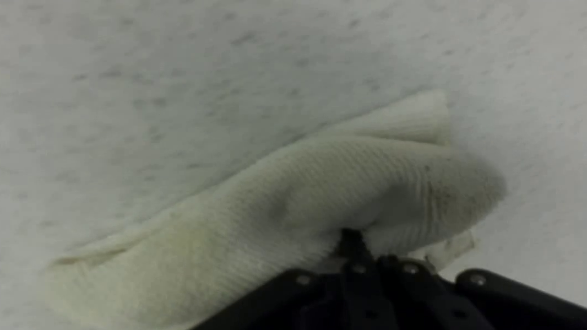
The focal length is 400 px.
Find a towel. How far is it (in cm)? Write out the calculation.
Location: (195, 264)
Edge pixels: (66, 314), (483, 161)
Span in the image = √((483 − 66)² + (314 − 161)²) = 444 px
True span ≈ 16.6 cm
Distance = focal length × true span / span in the image = 400 × 16.6 / 444 = 15.0 cm
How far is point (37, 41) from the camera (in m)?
0.11
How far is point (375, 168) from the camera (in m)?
0.14
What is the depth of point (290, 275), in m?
0.12
